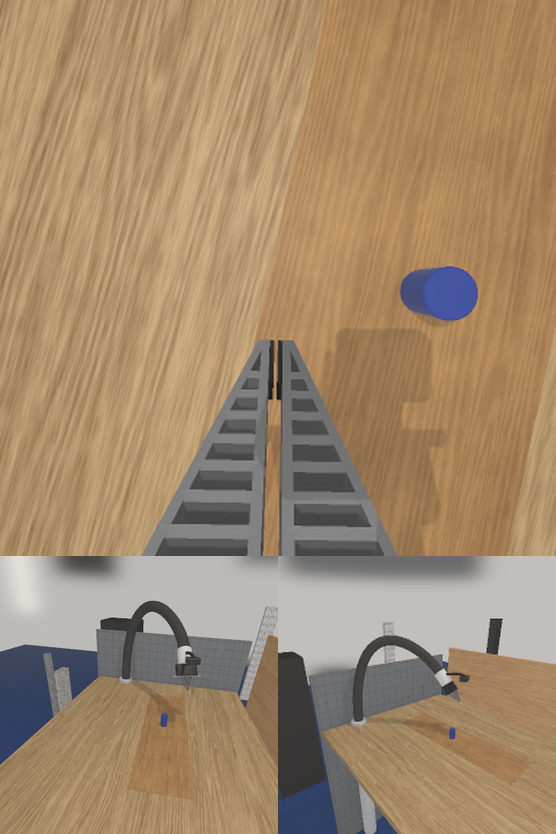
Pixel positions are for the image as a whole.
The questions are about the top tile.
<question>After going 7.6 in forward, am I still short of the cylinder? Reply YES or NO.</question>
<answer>NO</answer>
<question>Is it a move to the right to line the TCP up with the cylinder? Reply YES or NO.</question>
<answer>YES</answer>
